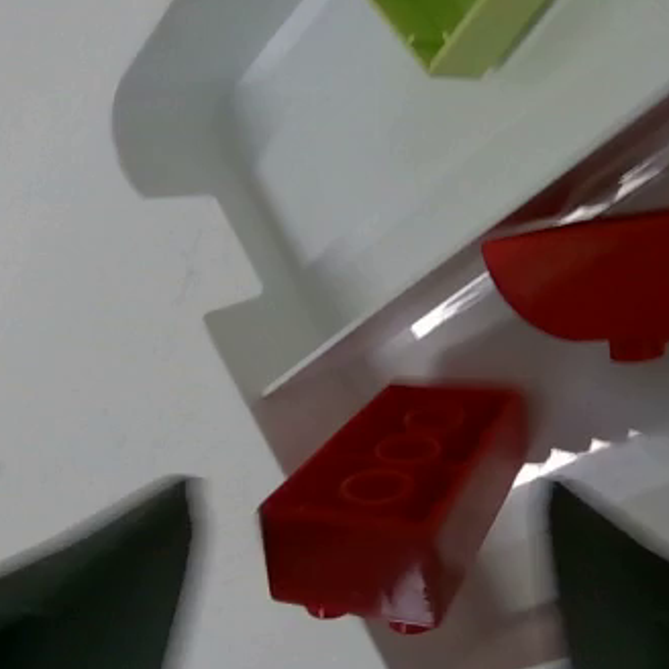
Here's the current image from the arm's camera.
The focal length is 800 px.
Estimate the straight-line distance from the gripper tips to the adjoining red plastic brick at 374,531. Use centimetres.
About 3.3 cm
